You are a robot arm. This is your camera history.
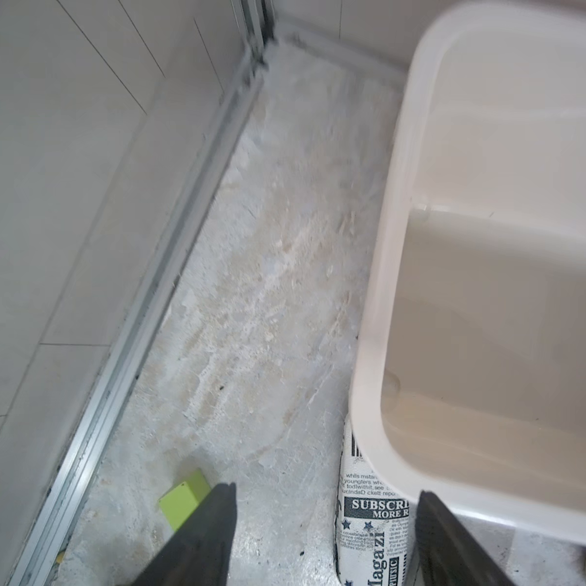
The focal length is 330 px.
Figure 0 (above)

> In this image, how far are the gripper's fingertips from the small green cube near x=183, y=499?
24.4 centimeters
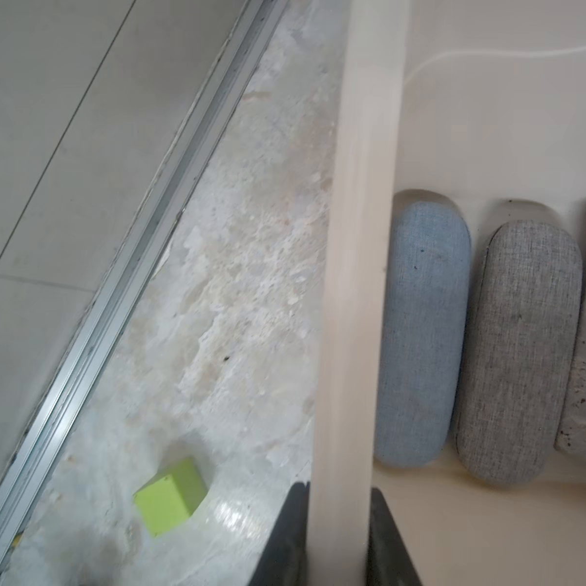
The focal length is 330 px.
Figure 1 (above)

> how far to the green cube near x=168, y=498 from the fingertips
17.2 centimeters
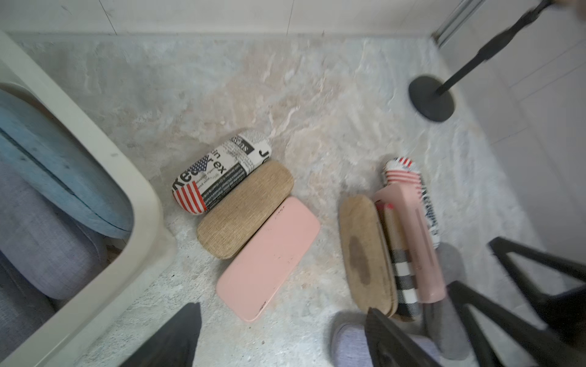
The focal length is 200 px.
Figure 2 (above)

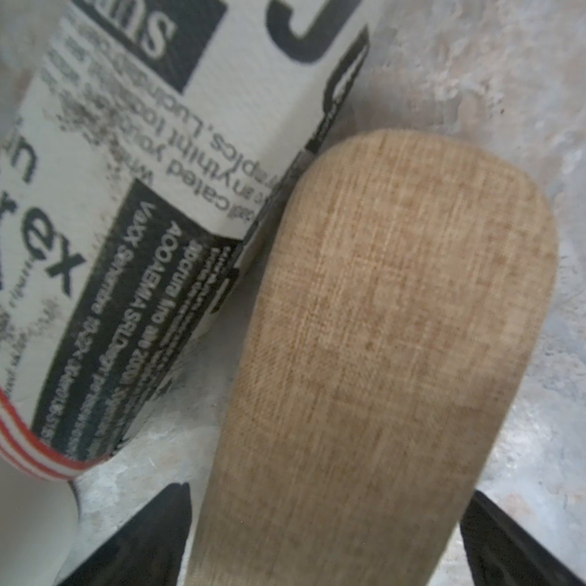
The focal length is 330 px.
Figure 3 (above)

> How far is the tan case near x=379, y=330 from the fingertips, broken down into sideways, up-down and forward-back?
right: 1.0 centimeters / up: 5.5 centimeters / back: 0.7 centimeters
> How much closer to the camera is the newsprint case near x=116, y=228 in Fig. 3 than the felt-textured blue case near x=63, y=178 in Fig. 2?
9.2 centimeters
